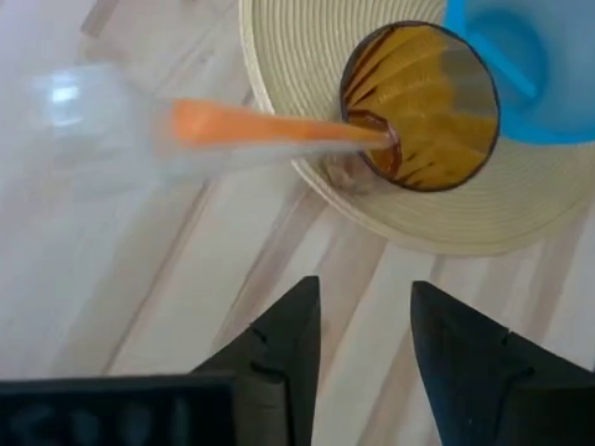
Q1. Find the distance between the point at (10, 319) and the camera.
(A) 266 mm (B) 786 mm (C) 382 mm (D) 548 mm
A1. (A)

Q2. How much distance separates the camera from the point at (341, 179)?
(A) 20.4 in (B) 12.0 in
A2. (B)

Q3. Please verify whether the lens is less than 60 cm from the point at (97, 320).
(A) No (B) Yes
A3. (B)

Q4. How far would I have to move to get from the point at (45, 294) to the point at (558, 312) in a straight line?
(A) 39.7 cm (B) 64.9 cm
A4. (A)

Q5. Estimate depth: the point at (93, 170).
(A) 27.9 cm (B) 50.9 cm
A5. (A)

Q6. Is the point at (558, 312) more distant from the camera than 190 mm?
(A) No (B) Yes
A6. (B)

